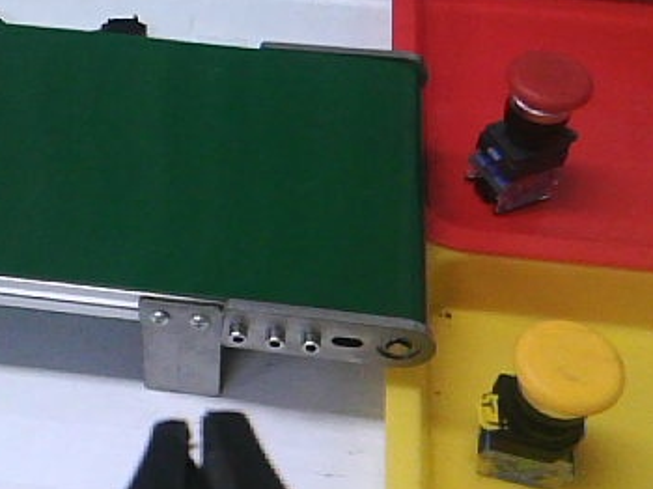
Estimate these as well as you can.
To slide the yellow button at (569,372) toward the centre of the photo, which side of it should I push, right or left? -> right
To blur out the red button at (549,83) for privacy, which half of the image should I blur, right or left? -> right
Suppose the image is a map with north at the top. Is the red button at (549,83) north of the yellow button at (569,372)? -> yes
